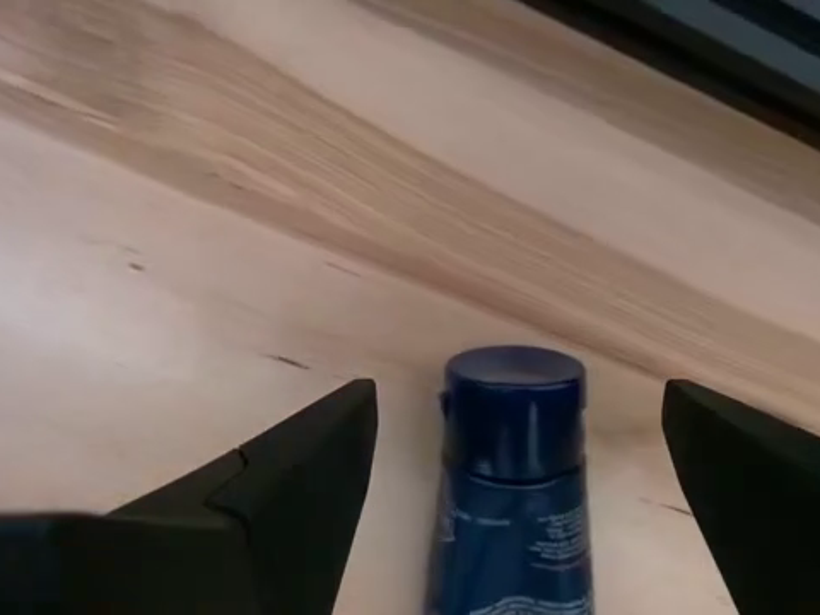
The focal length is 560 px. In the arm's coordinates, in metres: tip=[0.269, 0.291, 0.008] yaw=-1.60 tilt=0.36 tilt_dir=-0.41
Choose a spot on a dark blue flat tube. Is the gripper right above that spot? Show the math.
Dark blue flat tube: pixel (513, 497)
Spot straight below the gripper: (525, 408)
Gap right in the image ≈ -0.004 m
Gap up in the image ≈ -0.015 m
Image right, in the arm's axes = (cos(yaw), sin(yaw)) = (cos(-1.60), sin(-1.60)) = (-0.029, -1.000)
Image up, in the arm's axes = (-sin(yaw), cos(yaw)) = (1.000, -0.029)
Move = gap right · image right + gap up · image up = -0.004 · (-0.029, -1.000) + (-0.015) · (1.000, -0.029) = (-0.015, 0.004) m
Target = tip + move = (0.269, 0.291) + (-0.015, 0.004) = (0.254, 0.295) m
Length of the move = √((-0.015)² + 0.004²) = 0.016 m
Lined up (within 0.02 m)? 0.016 < 0.02, so yes
